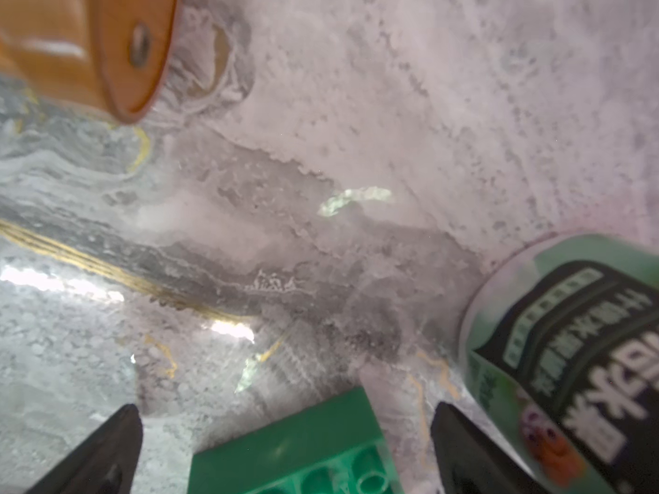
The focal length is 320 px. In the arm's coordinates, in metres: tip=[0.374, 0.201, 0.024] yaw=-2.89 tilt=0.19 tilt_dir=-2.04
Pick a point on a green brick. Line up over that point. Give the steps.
Green brick: at (296, 465)
Going straight down, the gripper lands at: (282, 396)
Error right in the image ≈ 0.003 m
Error up in the image ≈ -0.011 m
Image right, in the arm's axes = (cos(yaw), sin(yaw)) = (cos(-2.89), sin(-2.89)) = (-0.969, -0.249)
Image up, in the arm's axes = (-sin(yaw), cos(yaw)) = (0.249, -0.969)
Move = error right · image right + error up · image up = 0.003 · (-0.969, -0.249) + (-0.011) · (0.249, -0.969) = (-0.006, 0.010) m
New position = tip + move = (0.374, 0.201) + (-0.006, 0.010) = (0.368, 0.211) m
Length of the move = √((-0.006)² + 0.010²) = 0.012 m
Lined up before moving (within 0.02 m)? 0.012 < 0.02, so yes
